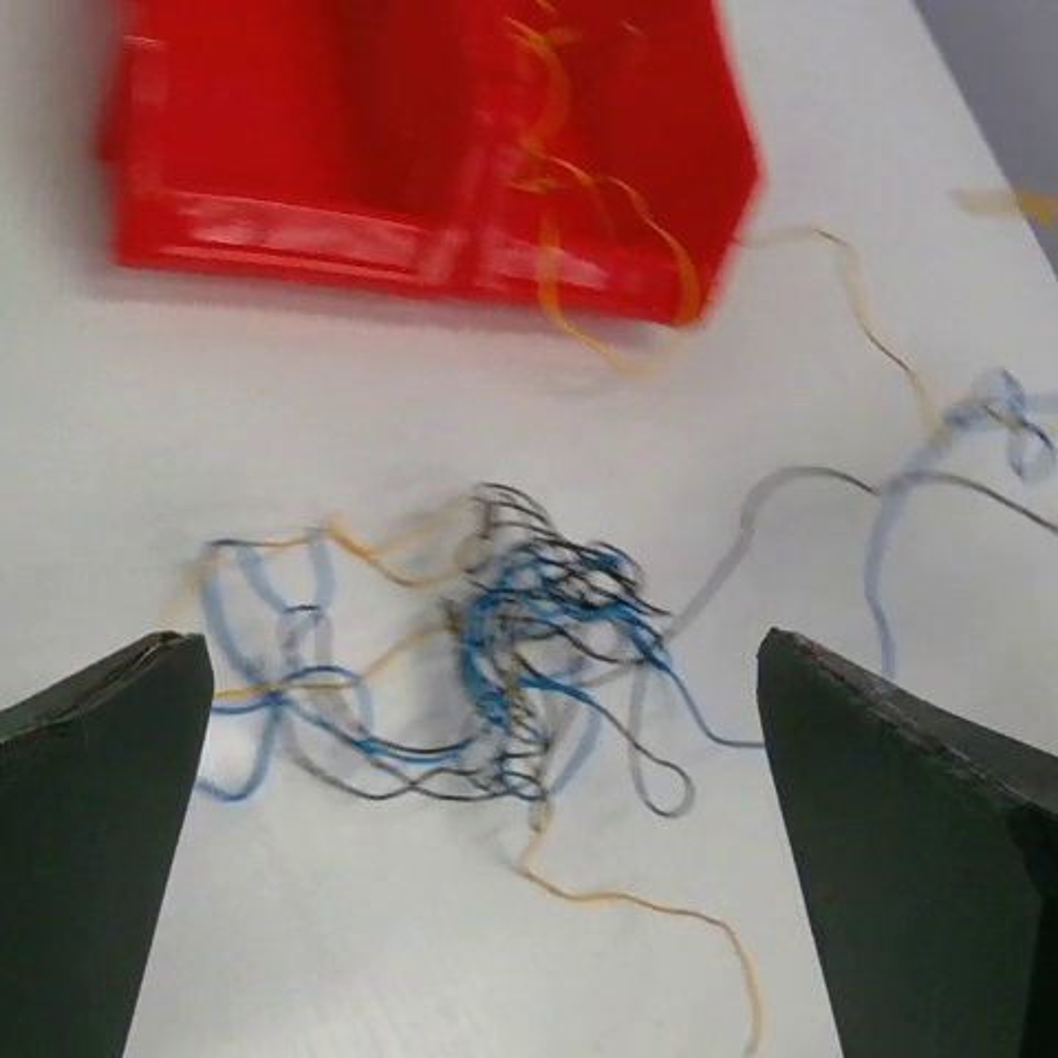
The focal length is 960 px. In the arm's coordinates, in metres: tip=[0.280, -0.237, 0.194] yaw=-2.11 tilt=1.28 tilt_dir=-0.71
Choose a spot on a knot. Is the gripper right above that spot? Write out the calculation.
Knot: at (492, 627)
Spot straight below the gripper: (216, 775)
Offset right in the picture ≈ 0.094 m
Offset up in the picture ≈ 0.059 m
Picture right, in the arm's axes = (cos(yaw), sin(yaw)) = (cos(-2.11), sin(-2.11)) = (-0.513, -0.858)
Picture up, in the arm's axes = (-sin(yaw), cos(yaw)) = (0.858, -0.513)
Move = offset right · picture right + offset up · picture up = 0.094 · (-0.513, -0.858) + 0.059 · (0.858, -0.513) = (0.002, -0.111) m
Target = tip + move = (0.280, -0.237) + (0.002, -0.111) = (0.282, -0.348) m
Distance to move = √(0.002² + (-0.111)²) = 0.111 m
Lined up (within 0.02 m)? 0.111 ≥ 0.02, so no
